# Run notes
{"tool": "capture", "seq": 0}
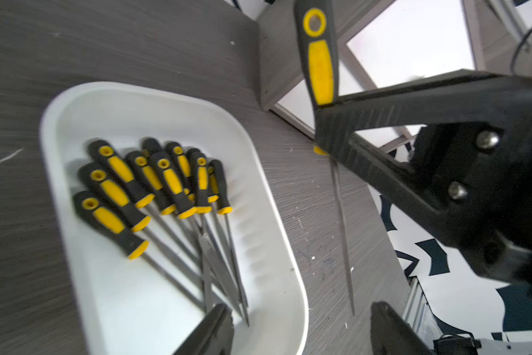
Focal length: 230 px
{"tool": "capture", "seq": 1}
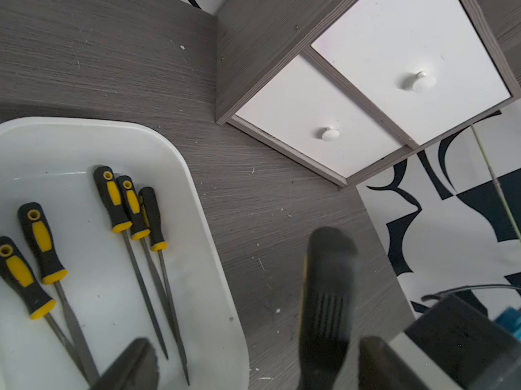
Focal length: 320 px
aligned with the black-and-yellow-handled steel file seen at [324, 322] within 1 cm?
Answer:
No.
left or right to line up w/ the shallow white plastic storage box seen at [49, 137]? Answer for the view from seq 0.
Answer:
Left.
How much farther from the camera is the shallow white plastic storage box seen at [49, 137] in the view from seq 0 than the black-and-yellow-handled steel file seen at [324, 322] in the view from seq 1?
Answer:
4.2 cm.
